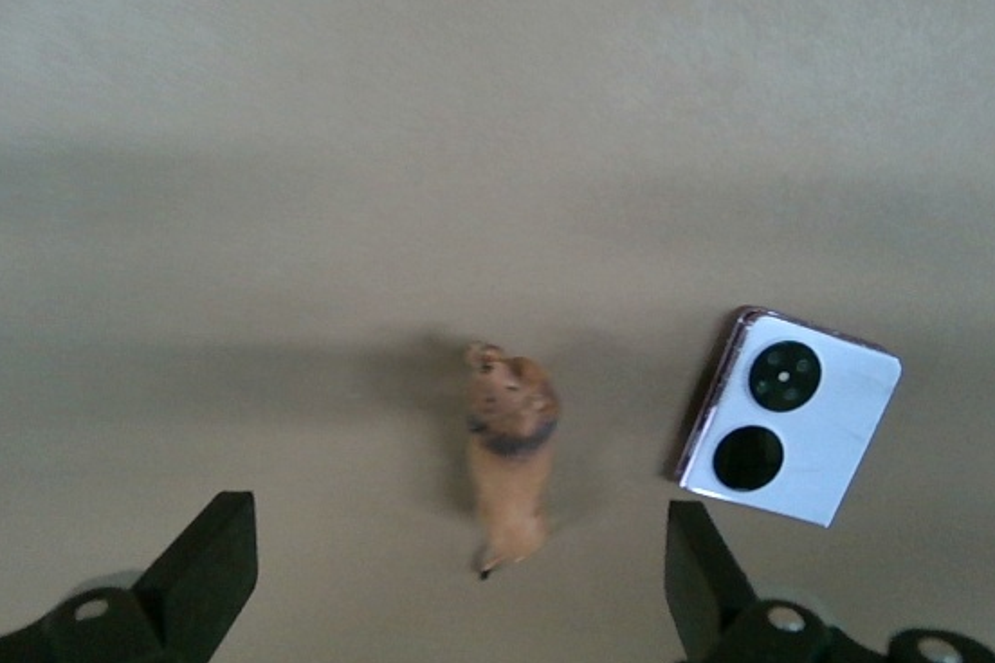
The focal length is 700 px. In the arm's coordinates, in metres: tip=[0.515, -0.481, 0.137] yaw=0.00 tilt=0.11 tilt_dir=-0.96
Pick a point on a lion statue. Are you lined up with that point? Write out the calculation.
Lion statue: at (511, 460)
Spot straight below the gripper: (462, 369)
Gap right in the image ≈ 0.017 m
Gap up in the image ≈ -0.016 m
Image right, in the arm's axes = (cos(yaw), sin(yaw)) = (cos(0.00), sin(0.00)) = (1.000, 0.000)
Image up, in the arm's axes = (-sin(yaw), cos(yaw)) = (0.000, 1.000)
Move = gap right × image right + gap up × image up = 0.017 × (1.000, 0.000) + (-0.016) × (0.000, 1.000) = (0.017, -0.016) m
New position = tip + move = (0.515, -0.481) + (0.017, -0.016) = (0.532, -0.497) m
Distance to move = √(0.017² + (-0.016)²) = 0.023 m
Lined up (within 0.02 m)? 0.023 ≥ 0.02, so no
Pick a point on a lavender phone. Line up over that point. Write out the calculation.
Lavender phone: at (792, 420)
Spot straight below the gripper: (462, 369)
Gap right in the image ≈ 0.139 m
Gap up in the image ≈ -0.025 m
Image right, in the arm's axes = (cos(yaw), sin(yaw)) = (cos(0.00), sin(0.00)) = (1.000, 0.000)
Image up, in the arm's axes = (-sin(yaw), cos(yaw)) = (0.000, 1.000)
Move = gap right × image right + gap up × image up = 0.139 × (1.000, 0.000) + (-0.025) × (0.000, 1.000) = (0.139, -0.025) m
New position = tip + move = (0.515, -0.481) + (0.139, -0.025) = (0.654, -0.506) m
Distance to move = √(0.139² + (-0.025)²) = 0.141 m
Lined up already (within 0.02 m)? 0.141 ≥ 0.02, so no
